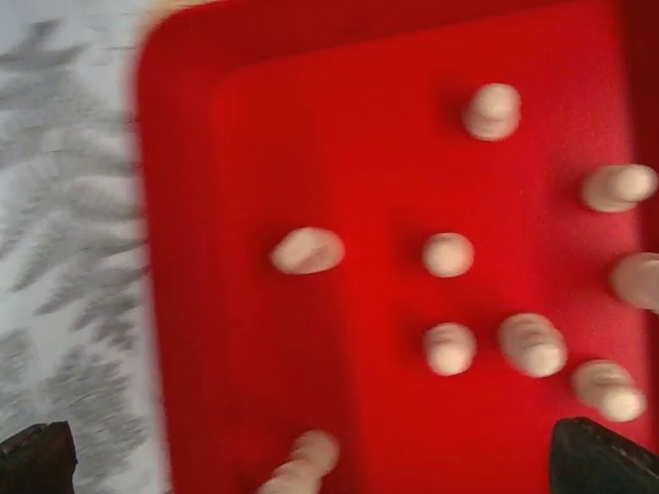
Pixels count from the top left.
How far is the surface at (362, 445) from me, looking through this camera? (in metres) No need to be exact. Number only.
0.20

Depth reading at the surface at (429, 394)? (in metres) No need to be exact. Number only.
0.20

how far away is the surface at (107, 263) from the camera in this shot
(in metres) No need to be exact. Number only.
0.23

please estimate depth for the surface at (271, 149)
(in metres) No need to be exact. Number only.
0.21

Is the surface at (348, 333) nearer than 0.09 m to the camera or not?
no

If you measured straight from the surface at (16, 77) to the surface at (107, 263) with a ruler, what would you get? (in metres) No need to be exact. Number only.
0.10

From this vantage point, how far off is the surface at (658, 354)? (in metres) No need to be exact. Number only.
0.18

